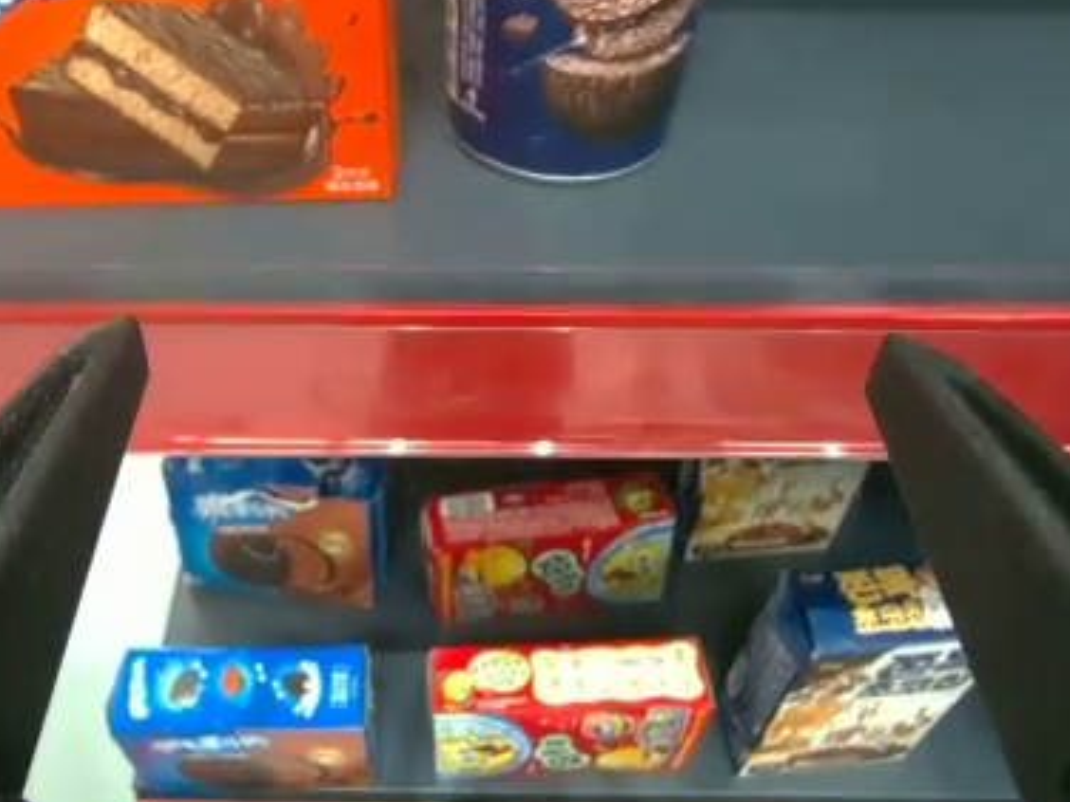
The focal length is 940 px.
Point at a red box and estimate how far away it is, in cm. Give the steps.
Location: (562, 709)
Endpoints: (434, 714), (716, 702)
Apparent span = √((716 − 434)² + (714 − 702)²) = 282 px
Physical span ≈ 14.6 cm
Distance = focal length × physical span ÷ apparent span = 940 × 14.6 ÷ 282 = 48.7 cm
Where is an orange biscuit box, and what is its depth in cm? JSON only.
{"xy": [49, 46], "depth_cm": 21.6}
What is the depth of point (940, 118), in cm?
27.2
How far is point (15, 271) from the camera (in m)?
0.24
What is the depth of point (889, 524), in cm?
62.5
